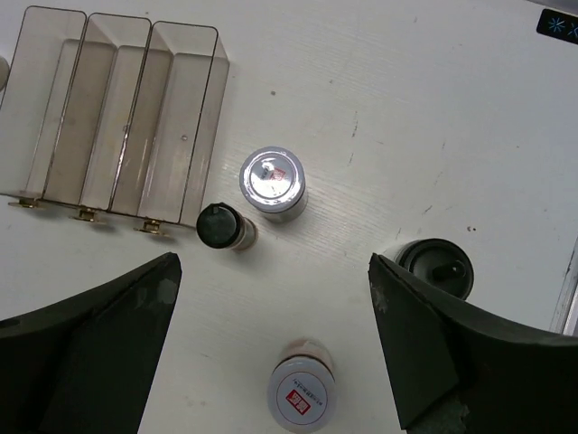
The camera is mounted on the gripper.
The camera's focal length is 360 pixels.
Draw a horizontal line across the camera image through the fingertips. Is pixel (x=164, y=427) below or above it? below
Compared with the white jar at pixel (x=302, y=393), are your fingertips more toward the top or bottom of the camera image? top
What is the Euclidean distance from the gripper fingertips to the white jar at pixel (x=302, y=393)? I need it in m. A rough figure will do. 0.20 meters
